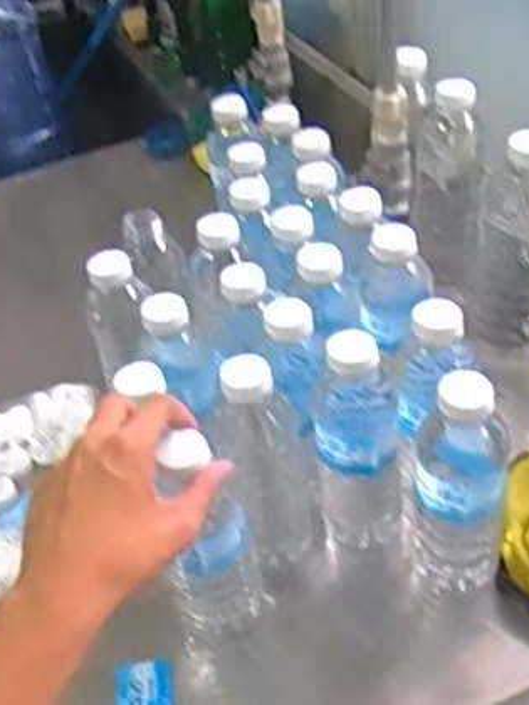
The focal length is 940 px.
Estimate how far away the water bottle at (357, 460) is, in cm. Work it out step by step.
Opposite edges: (349, 328), (361, 565)
Real span ≈ 16.1 cm
Span in pixels = √((361 - 349)² + (565 - 328)²) = 237 px
Distance from the camera = focal length · real span / span in pixels = 940 · 16.1 / 237 = 63.9 cm
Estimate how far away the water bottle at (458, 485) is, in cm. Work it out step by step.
Opposite edges: (468, 369), (450, 598)
Real span ≈ 14.7 cm
Span in pixels = √((468 - 450)² + (598 - 369)²) = 230 px
Distance from the camera = focal length · real span / span in pixels = 940 · 14.7 / 230 = 60.1 cm
